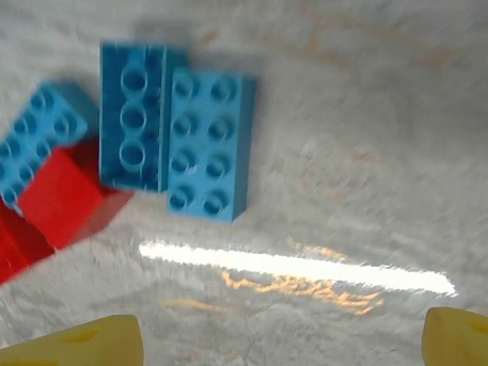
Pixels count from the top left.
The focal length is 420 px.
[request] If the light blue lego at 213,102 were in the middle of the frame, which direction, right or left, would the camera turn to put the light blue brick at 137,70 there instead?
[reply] Left.
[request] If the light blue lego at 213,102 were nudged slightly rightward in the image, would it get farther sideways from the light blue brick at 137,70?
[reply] Yes.
